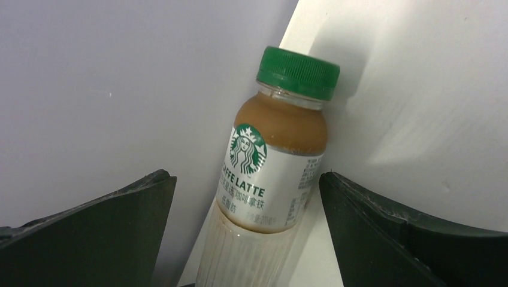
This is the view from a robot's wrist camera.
measured distance the bottle at 277,139 to the green cap at 292,71	1.1 in
camera-to-green cap distance	4.1 in
the green cap est. width	0.6 in
